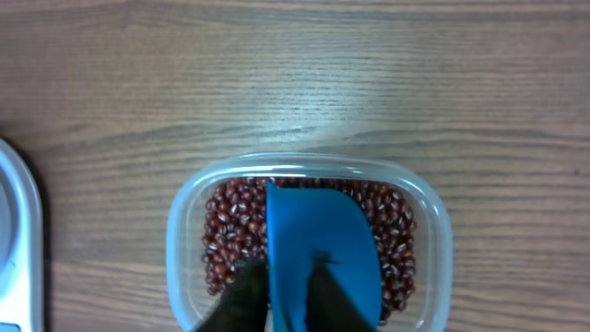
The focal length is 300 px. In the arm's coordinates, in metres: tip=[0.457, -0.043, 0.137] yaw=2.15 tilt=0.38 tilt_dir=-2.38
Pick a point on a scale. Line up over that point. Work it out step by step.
Scale: at (21, 216)
Going straight down, the gripper lands at: (306, 198)
Gap right in the picture ≈ -0.226 m
Gap up in the picture ≈ -0.013 m
Picture right, in the arm's axes = (cos(yaw), sin(yaw)) = (cos(2.15), sin(2.15)) = (-0.547, 0.837)
Picture up, in the arm's axes = (-sin(yaw), cos(yaw)) = (-0.837, -0.547)
Move = gap right × picture right + gap up × picture up = -0.226 × (-0.547, 0.837) + (-0.013) × (-0.837, -0.547) = (0.135, -0.182) m
New position = tip + move = (0.457, -0.043) + (0.135, -0.182) = (0.592, -0.225) m
Length of the move = √(0.135² + (-0.182)²) = 0.227 m
Lined up already (within 0.02 m)? 0.227 ≥ 0.02, so no
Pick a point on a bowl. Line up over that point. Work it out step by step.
Bowl: at (429, 250)
Going straight down, the gripper lands at: (306, 198)
Gap right in the picture ≈ 0.071 m
Gap up in the picture ≈ -0.016 m
Picture right, in the arm's axes = (cos(yaw), sin(yaw)) = (cos(2.15), sin(2.15)) = (-0.547, 0.837)
Picture up, in the arm's axes = (-sin(yaw), cos(yaw)) = (-0.837, -0.547)
Move = gap right × picture right + gap up × picture up = 0.071 × (-0.547, 0.837) + (-0.016) × (-0.837, -0.547) = (-0.025, 0.068) m
New position = tip + move = (0.457, -0.043) + (-0.025, 0.068) = (0.432, 0.025) m
Length of the move = √((-0.025)² + 0.068²) = 0.072 m
Lined up already (within 0.02 m)? 0.072 ≥ 0.02, so no
